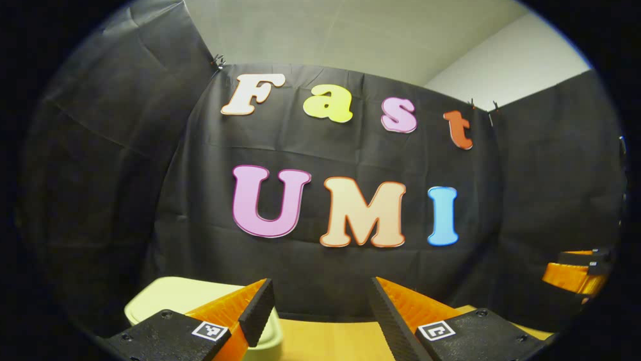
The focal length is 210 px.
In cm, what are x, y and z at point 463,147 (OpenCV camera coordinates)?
(68.5, -19.0, 78.3)

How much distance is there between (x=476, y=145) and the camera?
0.762m

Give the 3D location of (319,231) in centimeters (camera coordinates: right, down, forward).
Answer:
(-0.5, 20.6, 70.5)

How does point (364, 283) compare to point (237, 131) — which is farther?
point (237, 131)

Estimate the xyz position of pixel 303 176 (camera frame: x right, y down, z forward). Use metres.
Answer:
(-0.064, -0.019, 0.750)

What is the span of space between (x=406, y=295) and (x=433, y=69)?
2296 millimetres

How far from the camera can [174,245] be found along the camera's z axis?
64.3 cm

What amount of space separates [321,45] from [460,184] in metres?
1.889

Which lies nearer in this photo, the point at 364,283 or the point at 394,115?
the point at 364,283

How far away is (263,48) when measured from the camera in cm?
167.5

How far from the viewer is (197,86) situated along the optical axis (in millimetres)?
747

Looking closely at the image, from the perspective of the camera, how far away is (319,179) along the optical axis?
75.6cm

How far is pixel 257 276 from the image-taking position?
0.645 metres

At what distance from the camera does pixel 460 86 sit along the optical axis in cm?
124.2

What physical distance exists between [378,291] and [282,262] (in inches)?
24.78

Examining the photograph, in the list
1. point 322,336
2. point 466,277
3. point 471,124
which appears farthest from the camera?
point 471,124

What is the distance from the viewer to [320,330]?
46.9 cm

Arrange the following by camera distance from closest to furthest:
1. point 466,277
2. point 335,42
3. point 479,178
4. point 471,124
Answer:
1. point 466,277
2. point 479,178
3. point 471,124
4. point 335,42

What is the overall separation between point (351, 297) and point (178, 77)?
1.231 m

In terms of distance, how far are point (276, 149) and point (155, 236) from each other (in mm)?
684

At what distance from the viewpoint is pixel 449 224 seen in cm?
69.1

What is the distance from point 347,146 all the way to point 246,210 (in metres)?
0.483

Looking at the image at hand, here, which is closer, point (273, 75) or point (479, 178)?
point (479, 178)
